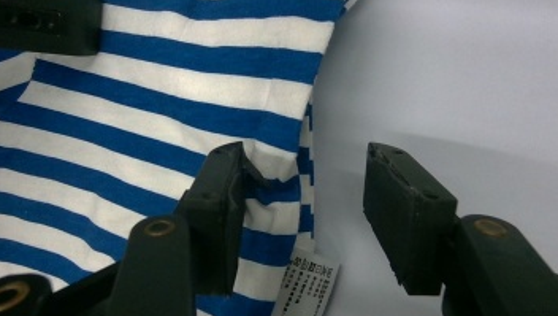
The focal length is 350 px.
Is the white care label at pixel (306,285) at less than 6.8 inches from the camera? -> yes
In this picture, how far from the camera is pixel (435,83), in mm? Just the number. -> 122
